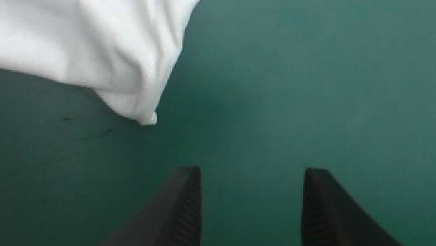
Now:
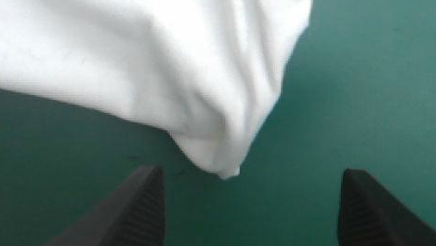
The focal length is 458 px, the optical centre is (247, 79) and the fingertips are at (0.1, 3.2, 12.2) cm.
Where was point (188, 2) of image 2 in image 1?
out of view
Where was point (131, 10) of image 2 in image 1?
out of view
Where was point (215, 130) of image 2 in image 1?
[134, 83]
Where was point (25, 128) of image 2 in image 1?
out of view
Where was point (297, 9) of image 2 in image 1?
out of view
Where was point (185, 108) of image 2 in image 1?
[109, 66]
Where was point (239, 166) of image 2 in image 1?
[155, 111]
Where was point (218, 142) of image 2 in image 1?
[137, 93]
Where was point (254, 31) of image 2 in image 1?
[159, 3]
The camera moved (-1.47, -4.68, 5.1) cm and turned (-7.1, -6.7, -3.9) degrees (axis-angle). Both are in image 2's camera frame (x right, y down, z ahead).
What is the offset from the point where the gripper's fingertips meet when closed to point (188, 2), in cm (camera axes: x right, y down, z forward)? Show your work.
Same point in image 1: out of view, so can't triangulate
Depth ≈ 16.7 cm
Right of the camera = (x − centre x) × depth ÷ focal length = (188 − 247) × 16.7 ÷ 458 = -2.2 cm
Down from the camera = (y − centre y) × depth ÷ focal length = (2 − 79) × 16.7 ÷ 458 = -2.8 cm
Offset = (right, down, depth) − fingertips = (-2.2, -2.8, 16.7) − (0.1, 3.2, 12.2) = (-2.3, -6.0, 4.5) cm
Between the fingers? no
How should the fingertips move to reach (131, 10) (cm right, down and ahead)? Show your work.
Same point in image 1: out of view, so can't triangulate
Depth ≈ 16.7 cm
Right of the camera = (x − centre x) × depth ÷ focal length = (131 − 247) × 16.7 ÷ 458 = -4.2 cm
Down from the camera = (y − centre y) × depth ÷ focal length = (10 − 79) × 16.7 ÷ 458 = -2.5 cm
Offset = (right, down, depth) − fingertips = (-4.2, -2.5, 16.7) − (0.1, 3.2, 12.2) = (-4.3, -5.7, 4.5) cm
Between the fingers? no
